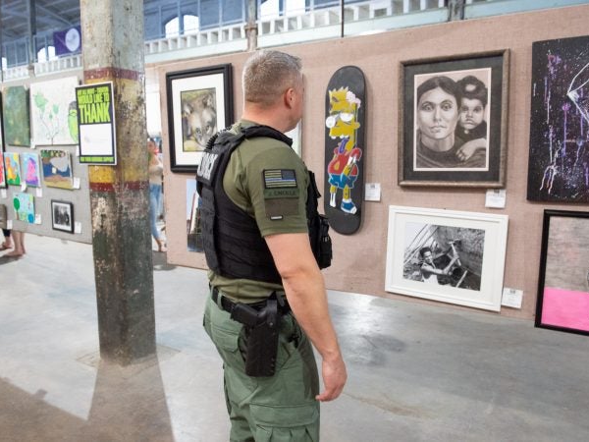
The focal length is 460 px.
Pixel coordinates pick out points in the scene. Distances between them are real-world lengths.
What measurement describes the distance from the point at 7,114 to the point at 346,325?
3.90 metres

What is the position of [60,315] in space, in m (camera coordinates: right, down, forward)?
(-2.07, 0.84, 4.01)

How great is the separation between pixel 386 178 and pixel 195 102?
1.44 m

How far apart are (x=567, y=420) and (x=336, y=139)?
197 cm

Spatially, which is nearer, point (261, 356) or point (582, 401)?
point (261, 356)

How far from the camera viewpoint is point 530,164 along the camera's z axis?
2118 mm

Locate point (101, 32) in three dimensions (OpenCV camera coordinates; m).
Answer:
(-1.20, -1.17, 2.82)

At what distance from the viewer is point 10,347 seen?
3.34m

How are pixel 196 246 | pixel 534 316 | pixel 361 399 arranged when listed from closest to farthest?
pixel 534 316 < pixel 361 399 < pixel 196 246

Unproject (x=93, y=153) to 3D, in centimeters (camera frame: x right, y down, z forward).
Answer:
(-132, -44, 299)

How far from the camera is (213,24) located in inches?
704

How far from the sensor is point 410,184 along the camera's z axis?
241 centimetres

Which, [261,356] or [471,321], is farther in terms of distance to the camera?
[471,321]

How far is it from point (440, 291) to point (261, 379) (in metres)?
1.37

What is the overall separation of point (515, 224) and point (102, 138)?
246cm

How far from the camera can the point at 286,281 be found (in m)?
1.25

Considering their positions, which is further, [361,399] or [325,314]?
[361,399]

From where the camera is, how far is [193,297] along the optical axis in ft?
15.0

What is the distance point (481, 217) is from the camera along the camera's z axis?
225 cm

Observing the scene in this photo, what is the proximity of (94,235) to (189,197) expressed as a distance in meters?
0.68

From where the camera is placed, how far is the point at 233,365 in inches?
56.9

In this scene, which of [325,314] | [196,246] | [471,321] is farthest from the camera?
[471,321]

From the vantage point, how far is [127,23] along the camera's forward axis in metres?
2.88
